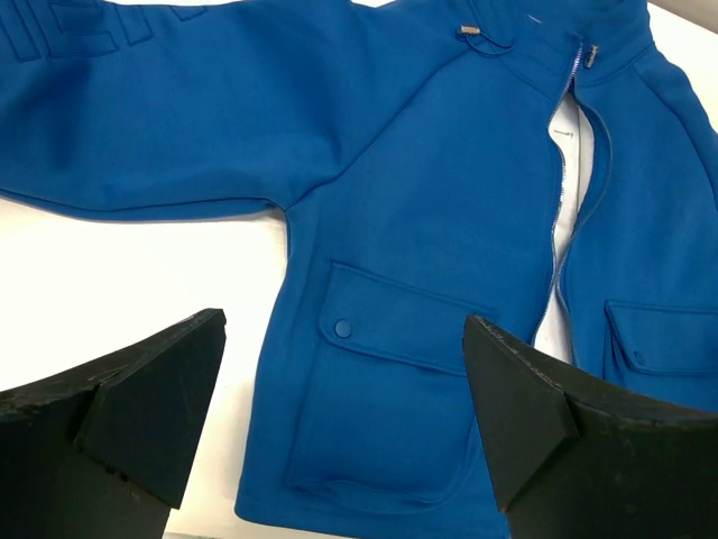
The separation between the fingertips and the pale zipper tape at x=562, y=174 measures three hundred ninety-two millimetres.
